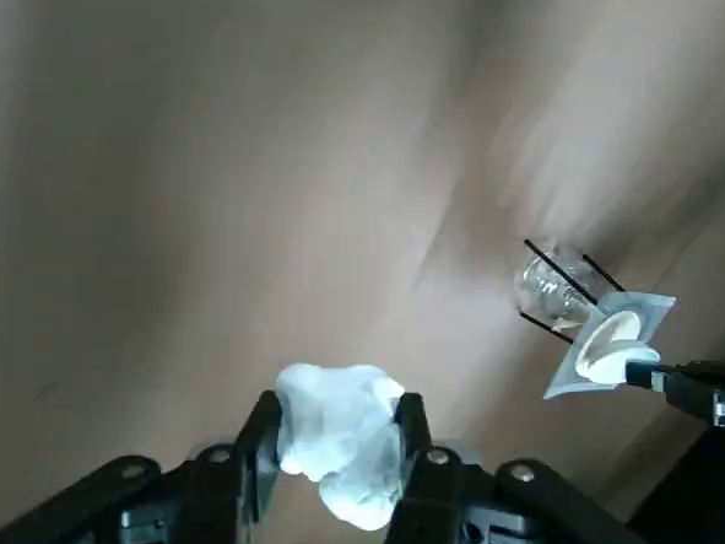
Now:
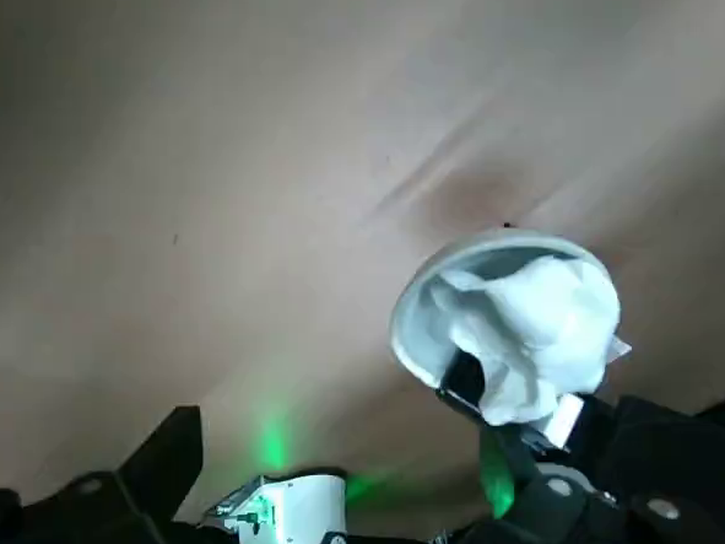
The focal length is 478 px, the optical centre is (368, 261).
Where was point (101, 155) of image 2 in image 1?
[210, 325]
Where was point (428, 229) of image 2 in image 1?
[465, 271]
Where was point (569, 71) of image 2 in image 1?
[518, 113]
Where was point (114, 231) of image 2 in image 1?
[235, 374]
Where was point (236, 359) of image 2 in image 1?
hidden
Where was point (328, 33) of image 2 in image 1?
[332, 175]
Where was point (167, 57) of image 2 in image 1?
[233, 241]
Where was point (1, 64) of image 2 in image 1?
[134, 295]
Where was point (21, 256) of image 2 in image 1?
[178, 419]
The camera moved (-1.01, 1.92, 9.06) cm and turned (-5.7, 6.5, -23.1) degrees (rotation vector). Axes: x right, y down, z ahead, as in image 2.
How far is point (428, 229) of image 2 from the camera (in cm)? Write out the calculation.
In image 1: (465, 271)
Lens distortion: small
With the camera's turn undone = (465, 271) rotated by (5.7, -6.5, 23.1) degrees = (409, 251)
Shift in y = 251 - 229 = 22 px
Pixels from centre = 251 - 261 = -10 px
Depth = (focal length · move down - pixels from centre · move ahead) / shift = (478 · 1.92 - (-10) · 9.06) / 22 = (917.76 - (-90.6)) / 22 = 1008.36 / 22 = 45.8 cm
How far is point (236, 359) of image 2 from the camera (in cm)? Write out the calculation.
In image 1: hidden, so can't triangulate
Depth by eye ≈ 52.4 cm
